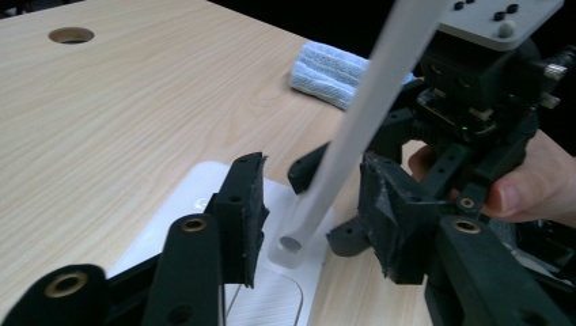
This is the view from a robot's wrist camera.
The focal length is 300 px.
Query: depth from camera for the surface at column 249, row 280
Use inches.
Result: approximately 3.2 in
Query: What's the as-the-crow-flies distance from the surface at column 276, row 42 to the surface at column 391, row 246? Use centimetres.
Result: approximately 44.1 cm
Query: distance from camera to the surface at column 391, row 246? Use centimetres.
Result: approximately 8.0 cm
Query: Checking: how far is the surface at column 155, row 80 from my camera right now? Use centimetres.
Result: approximately 33.9 cm
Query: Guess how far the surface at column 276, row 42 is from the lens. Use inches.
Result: approximately 18.3 in
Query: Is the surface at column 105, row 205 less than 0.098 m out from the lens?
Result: no
